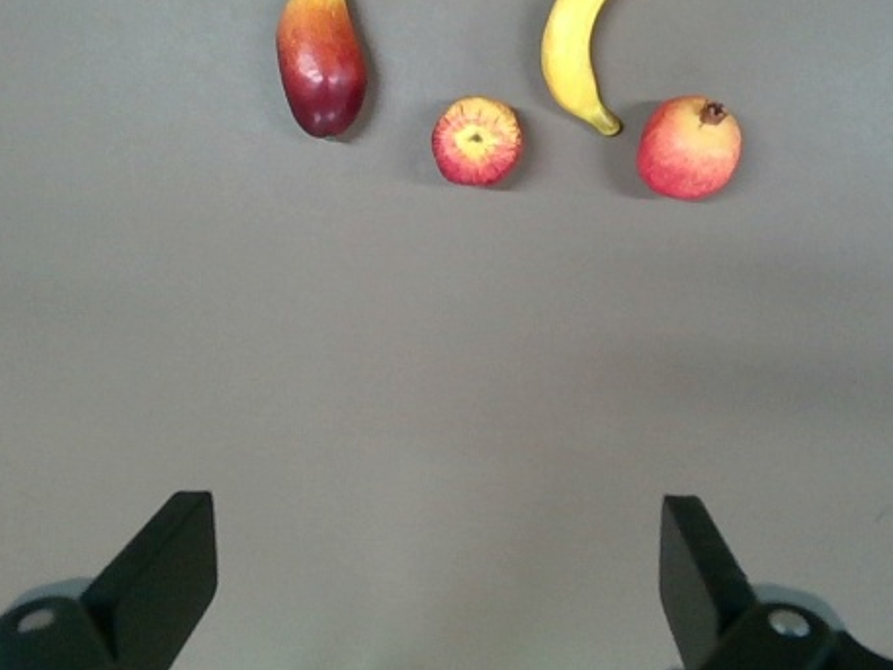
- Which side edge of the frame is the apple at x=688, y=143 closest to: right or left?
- Right.
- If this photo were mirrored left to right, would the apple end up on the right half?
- No.
